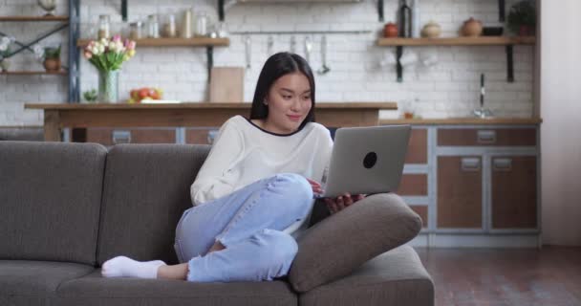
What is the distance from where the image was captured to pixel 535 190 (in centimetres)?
575

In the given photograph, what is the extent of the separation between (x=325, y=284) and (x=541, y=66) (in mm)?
4282

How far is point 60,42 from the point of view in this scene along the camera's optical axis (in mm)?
6648

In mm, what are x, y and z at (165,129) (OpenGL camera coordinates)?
(-799, 150, -5328)

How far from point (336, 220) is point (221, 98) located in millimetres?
4298

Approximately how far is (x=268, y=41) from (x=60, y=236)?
4.01 meters

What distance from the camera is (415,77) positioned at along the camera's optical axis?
6.53 m

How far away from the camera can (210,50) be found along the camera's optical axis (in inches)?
258

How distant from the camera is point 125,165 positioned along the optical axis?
9.15 ft

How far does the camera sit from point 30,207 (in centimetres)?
273

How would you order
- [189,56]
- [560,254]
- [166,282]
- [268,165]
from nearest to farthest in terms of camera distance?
[166,282] < [268,165] < [560,254] < [189,56]

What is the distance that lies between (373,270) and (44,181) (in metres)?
1.18

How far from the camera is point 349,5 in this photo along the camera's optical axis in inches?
258

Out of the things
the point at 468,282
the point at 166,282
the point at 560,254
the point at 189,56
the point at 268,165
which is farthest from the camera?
the point at 189,56

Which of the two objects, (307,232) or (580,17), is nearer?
(307,232)

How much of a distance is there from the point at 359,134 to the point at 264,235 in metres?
0.40

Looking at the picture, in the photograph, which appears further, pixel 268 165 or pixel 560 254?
pixel 560 254

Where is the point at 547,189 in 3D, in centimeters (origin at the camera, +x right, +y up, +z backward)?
(185, -26, -599)

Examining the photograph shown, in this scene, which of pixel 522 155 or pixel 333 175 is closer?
pixel 333 175

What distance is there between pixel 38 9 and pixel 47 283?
4.83 meters

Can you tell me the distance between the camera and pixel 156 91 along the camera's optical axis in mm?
6109

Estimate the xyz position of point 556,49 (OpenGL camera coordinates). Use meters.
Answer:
(1.91, 0.74, -5.96)

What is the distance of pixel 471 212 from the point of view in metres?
5.79
